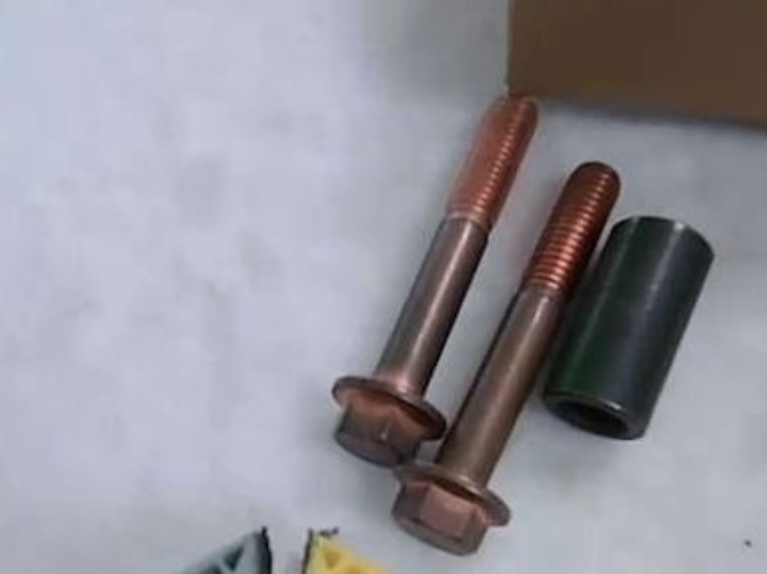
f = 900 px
| the black sleeve maximum length (mm) | 37 |
| the black sleeve grasp width (mm) | 19 |
